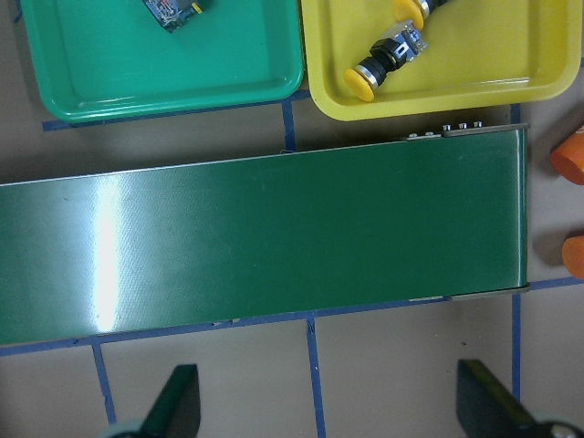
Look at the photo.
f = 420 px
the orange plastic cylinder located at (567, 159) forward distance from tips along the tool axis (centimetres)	27
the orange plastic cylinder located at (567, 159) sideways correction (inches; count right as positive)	10
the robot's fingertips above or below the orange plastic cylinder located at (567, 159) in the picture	below
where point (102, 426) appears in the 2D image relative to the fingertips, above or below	below
